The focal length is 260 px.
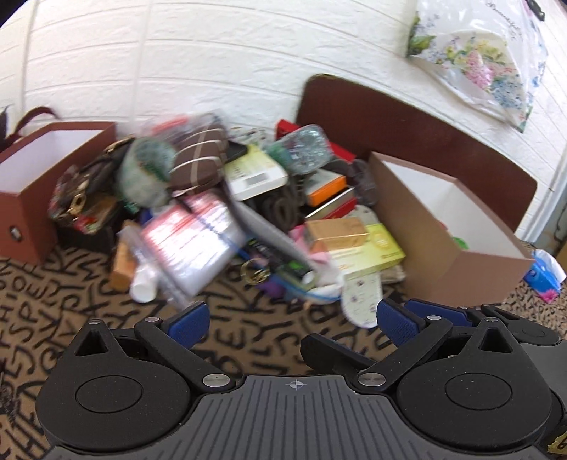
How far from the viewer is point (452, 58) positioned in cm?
37.6

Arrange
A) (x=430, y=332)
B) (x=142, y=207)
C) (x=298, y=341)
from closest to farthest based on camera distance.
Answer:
(x=430, y=332)
(x=298, y=341)
(x=142, y=207)

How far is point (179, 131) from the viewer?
367 millimetres

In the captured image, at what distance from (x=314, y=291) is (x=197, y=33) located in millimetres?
474

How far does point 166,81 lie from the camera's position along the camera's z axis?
38.8 cm

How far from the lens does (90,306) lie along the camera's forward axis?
0.223 metres

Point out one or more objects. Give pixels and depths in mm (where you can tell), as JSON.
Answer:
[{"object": "gold box", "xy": [336, 231], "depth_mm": 321}, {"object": "open brown box", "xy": [32, 184]}, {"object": "clear red-printed packet", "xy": [191, 244]}, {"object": "gold ring", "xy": [256, 275]}, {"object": "brown striped case", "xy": [198, 159], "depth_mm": 280}, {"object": "yellow-green box", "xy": [375, 247], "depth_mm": 358}]

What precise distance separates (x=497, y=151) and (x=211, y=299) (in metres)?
0.778

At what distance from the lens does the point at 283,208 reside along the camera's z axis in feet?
1.143

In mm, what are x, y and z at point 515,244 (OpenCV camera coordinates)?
(449, 10, 395)

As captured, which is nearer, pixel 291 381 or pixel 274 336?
pixel 291 381

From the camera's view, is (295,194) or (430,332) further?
(295,194)

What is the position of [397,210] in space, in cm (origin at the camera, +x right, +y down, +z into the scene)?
(17.1, -4.8, 40.8)

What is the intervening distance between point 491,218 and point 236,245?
52.9 cm

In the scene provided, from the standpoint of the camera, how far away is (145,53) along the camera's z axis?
34.1 cm

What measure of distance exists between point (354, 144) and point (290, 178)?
237mm

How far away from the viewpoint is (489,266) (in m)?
0.305

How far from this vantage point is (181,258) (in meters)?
0.266
